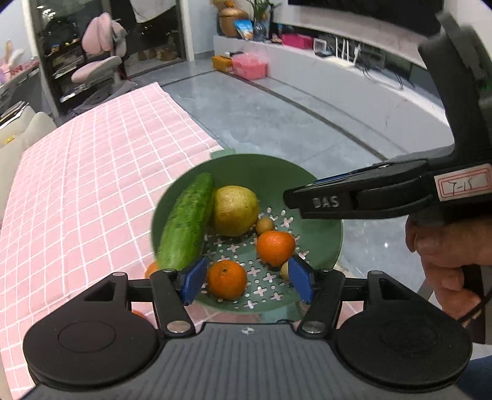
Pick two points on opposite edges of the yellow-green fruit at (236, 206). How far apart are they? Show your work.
Real span ~ 6.1 cm
Endpoints: (234, 236), (238, 186)
Span in the image = sqrt((238 - 234)**2 + (236 - 186)**2) = 50 px
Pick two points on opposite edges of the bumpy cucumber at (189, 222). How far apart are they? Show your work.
Real span ~ 3.6 cm
Endpoints: (168, 216), (206, 227)
Span in the image = sqrt((206 - 168)**2 + (227 - 216)**2) = 40 px
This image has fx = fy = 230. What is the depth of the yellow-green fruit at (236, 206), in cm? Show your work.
Depth = focal length * real span / span in the image = 230 * 6.1 / 50 = 28.1 cm
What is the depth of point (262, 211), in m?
0.322
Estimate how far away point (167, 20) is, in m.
2.259
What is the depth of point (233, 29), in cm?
176.9
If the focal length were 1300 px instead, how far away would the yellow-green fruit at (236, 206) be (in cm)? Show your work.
Depth = focal length * real span / span in the image = 1300 * 6.1 / 50 = 158.6 cm
